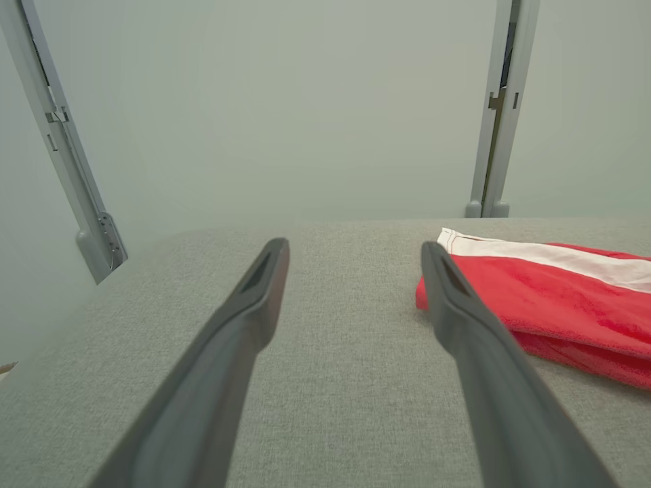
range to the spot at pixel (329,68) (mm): 698
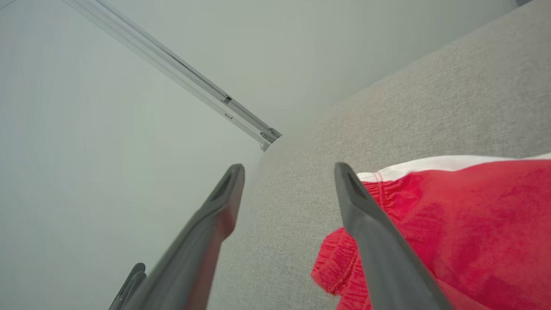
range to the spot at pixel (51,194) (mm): 724
